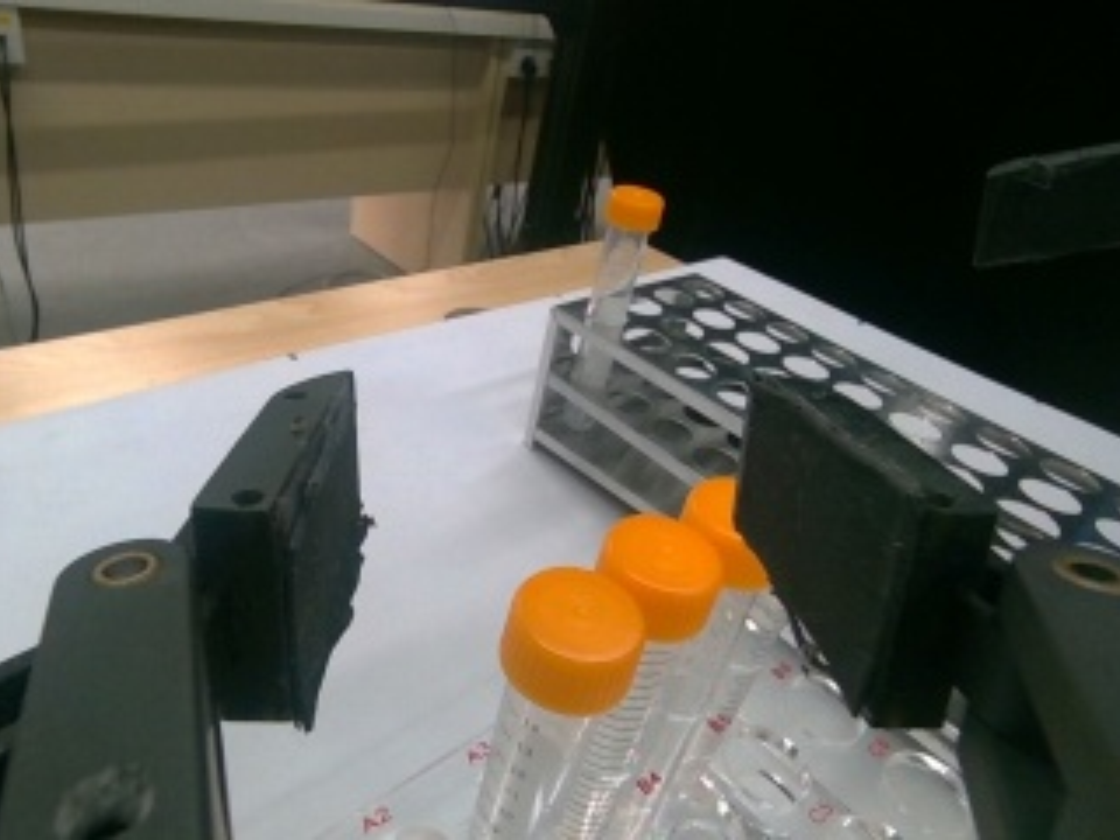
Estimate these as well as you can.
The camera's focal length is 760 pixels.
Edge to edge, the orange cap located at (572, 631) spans 0.019 m.
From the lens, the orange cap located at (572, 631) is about 0.111 m away.
